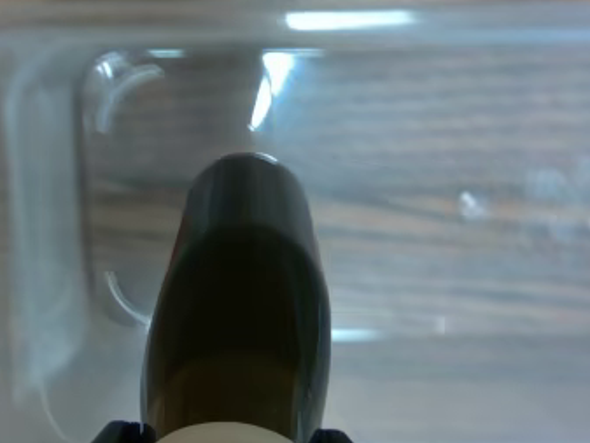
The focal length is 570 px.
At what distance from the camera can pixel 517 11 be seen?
0.693 ft

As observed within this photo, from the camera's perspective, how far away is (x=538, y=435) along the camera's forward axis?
272mm

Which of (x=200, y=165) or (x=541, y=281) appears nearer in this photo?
(x=200, y=165)

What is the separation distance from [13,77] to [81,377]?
0.12 meters

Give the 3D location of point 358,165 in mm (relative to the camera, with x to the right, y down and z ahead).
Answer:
(23, -21, 219)

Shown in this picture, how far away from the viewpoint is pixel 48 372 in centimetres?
22.6

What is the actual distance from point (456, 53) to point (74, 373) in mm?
194

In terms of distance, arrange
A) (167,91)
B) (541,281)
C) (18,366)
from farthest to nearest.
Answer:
(541,281)
(18,366)
(167,91)

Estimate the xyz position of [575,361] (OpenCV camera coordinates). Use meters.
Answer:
(0.121, 0.062, 0.262)

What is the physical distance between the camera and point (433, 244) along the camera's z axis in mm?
234

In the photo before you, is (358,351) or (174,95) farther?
(358,351)

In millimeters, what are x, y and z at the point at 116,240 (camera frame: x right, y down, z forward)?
(-69, 7, 213)

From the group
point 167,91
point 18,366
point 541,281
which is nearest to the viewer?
point 167,91

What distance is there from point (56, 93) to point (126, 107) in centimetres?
2.5

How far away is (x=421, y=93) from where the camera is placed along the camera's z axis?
0.21 meters

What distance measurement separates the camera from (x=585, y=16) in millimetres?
216

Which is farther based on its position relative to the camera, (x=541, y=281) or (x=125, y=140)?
(x=541, y=281)

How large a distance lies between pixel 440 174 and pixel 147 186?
111 mm

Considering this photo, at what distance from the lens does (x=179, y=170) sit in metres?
0.21

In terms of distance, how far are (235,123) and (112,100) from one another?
1.75 inches

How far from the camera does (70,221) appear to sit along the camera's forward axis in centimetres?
20.8

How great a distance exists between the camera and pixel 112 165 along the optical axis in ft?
0.67

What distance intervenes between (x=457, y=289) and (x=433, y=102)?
77 millimetres
